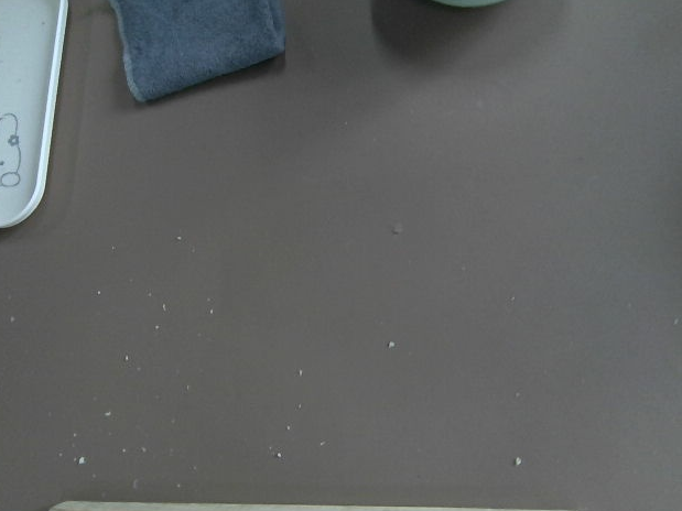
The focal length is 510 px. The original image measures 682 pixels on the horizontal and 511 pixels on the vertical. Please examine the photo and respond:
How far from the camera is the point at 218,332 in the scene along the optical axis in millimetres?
351

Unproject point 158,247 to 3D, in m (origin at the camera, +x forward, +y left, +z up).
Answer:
(0.371, 0.133, 0.006)

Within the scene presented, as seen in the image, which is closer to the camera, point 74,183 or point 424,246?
point 424,246

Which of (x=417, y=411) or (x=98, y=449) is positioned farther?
(x=98, y=449)

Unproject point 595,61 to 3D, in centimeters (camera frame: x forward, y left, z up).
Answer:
(33.6, -16.8, 12.9)

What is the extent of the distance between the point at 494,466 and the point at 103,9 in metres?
0.453

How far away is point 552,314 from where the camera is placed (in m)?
0.313

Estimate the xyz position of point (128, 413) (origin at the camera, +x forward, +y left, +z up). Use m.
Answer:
(0.352, 0.147, -0.109)

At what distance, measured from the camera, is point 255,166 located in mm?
368

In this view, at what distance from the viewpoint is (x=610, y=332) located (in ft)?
1.000

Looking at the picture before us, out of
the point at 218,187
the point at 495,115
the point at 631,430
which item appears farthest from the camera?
the point at 218,187

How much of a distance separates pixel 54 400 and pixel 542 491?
33.0 cm

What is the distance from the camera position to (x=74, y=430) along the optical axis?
0.357 metres

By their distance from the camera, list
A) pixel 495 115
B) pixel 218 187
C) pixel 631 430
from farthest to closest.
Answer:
pixel 218 187 → pixel 495 115 → pixel 631 430

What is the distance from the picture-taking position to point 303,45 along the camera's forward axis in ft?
1.241

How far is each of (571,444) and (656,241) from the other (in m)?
0.132

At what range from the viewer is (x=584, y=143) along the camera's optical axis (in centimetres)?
32.8

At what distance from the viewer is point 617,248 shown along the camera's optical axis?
0.313 meters

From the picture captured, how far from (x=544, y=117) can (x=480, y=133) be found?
1.65 inches

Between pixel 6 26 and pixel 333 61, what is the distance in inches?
11.61

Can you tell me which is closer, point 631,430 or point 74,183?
point 631,430

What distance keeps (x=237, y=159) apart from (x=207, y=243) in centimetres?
6.6

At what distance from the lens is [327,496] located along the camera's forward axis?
12.47 inches
